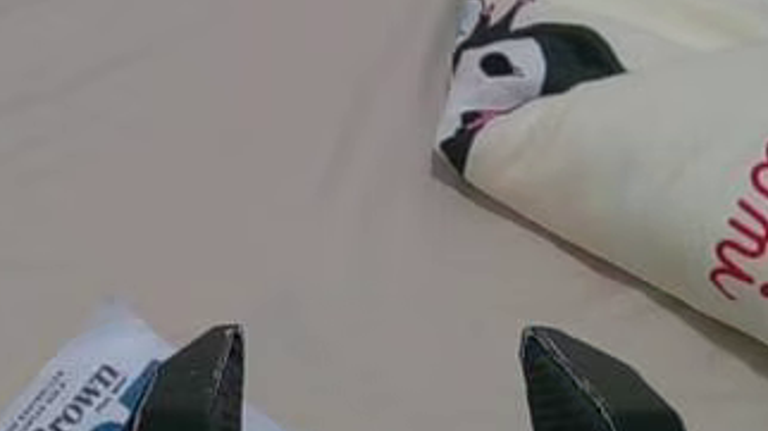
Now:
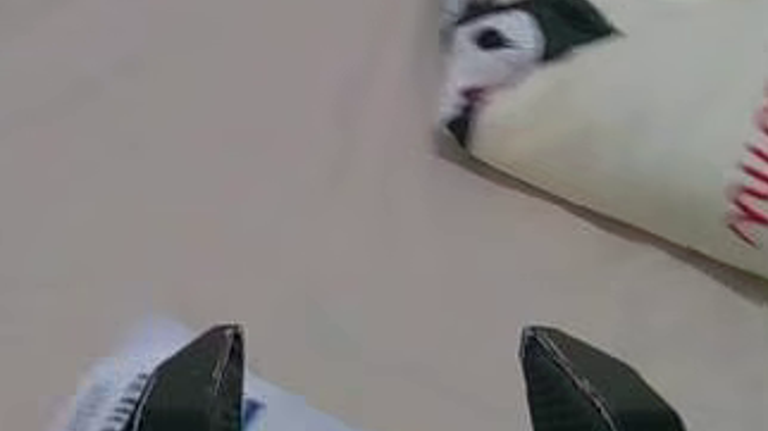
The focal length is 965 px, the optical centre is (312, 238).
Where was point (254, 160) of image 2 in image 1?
[249, 163]
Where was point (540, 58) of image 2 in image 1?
[543, 89]
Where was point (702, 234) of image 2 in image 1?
[683, 282]
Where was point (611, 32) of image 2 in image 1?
[620, 70]
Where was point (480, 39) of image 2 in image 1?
[486, 63]
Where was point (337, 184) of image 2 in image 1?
[328, 195]
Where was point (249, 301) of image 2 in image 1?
[224, 303]
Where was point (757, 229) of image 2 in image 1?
[737, 284]
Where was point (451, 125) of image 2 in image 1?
[446, 146]
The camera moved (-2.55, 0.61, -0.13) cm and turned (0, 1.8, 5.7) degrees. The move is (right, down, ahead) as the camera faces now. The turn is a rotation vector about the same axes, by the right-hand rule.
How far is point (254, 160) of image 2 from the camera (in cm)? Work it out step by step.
Match in image 1: (249, 163)
Lens distortion: small
With the camera's turn undone = (249, 163) rotated by (0, -1.8, -5.7) degrees = (211, 171)
Shift in x = 211 - 254 = -43 px
Pixels from centre = 211 - 312 = -101 px
Depth = (focal length * move right - pixels from centre * move ahead) / shift = (965 * (-2.55) - (-101) * (-0.13)) / (-43) = (-2460.75 - 13.13) / (-43) = -2473.88 / (-43) = 57.5 cm
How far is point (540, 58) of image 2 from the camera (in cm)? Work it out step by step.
Match in image 1: (543, 89)
Lens distortion: small
With the camera's turn undone = (543, 89) rotated by (0, -1.8, -5.7) degrees = (495, 69)
Shift in x = 495 - 540 = -45 px
Pixels from centre = 495 - 312 = 183 px
Depth = (focal length * move right - pixels from centre * move ahead) / shift = (965 * (-2.55) - 183 * (-0.13)) / (-45) = (-2460.75 - (-23.79)) / (-45) = -2436.96 / (-45) = 54.2 cm
